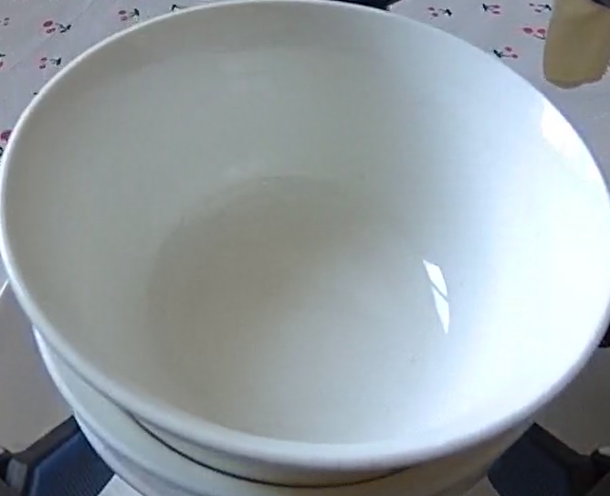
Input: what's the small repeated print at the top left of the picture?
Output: little red cherries
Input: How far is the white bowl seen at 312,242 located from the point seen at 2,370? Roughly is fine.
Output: 96 mm
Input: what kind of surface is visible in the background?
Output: a table with a printed cloth
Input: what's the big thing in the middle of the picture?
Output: an empty white bowl
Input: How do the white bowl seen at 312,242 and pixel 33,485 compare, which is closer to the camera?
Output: Pixel 33,485
